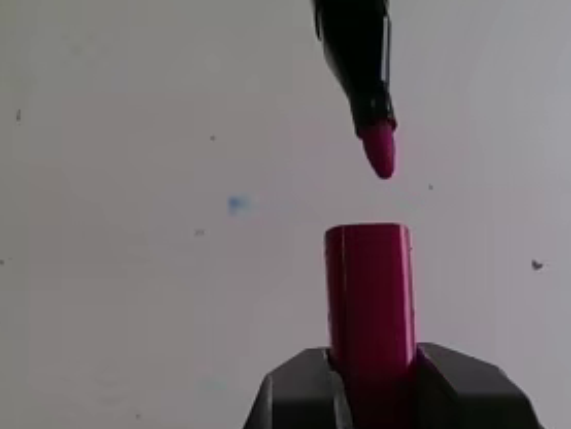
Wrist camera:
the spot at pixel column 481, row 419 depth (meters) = 0.08
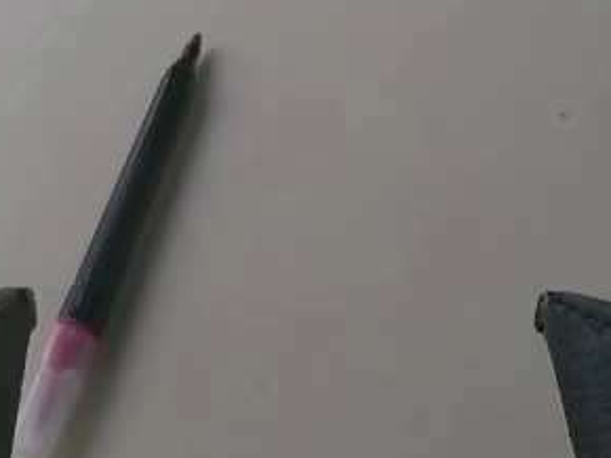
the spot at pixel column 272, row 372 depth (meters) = 0.18
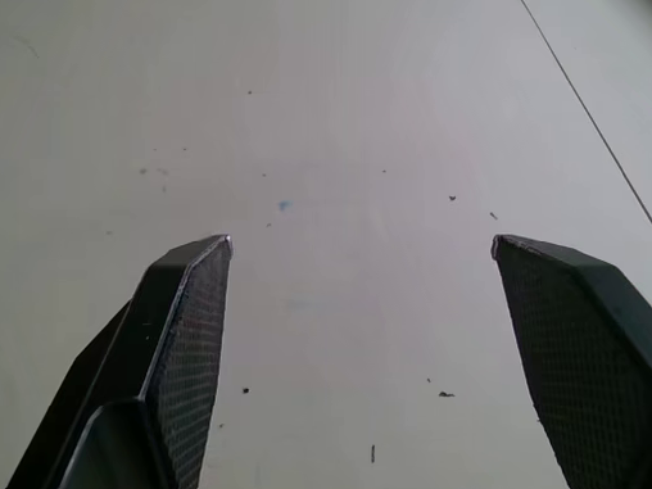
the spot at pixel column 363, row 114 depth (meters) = 0.24
